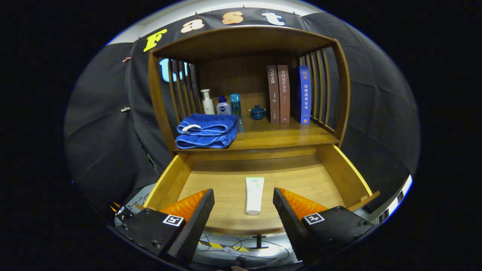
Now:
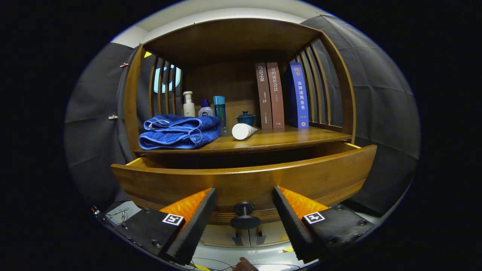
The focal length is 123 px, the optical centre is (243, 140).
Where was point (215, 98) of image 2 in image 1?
[231, 96]
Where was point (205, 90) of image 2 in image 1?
[219, 84]
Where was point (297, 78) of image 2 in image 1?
[304, 82]
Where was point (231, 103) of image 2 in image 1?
[243, 96]
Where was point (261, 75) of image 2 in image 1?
[272, 77]
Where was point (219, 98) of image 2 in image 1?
[234, 96]
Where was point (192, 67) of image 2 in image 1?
[204, 60]
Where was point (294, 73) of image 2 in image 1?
[302, 77]
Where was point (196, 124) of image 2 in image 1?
[223, 128]
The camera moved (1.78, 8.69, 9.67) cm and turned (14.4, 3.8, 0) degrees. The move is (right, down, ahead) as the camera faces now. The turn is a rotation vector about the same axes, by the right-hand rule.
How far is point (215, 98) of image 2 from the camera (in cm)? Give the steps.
Same point in image 1: (231, 96)
Lens distortion: too large to triangulate
Depth ≈ 39.3 cm
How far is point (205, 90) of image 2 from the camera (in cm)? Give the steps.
Same point in image 1: (219, 84)
Lens distortion: too large to triangulate
Depth ≈ 51.4 cm
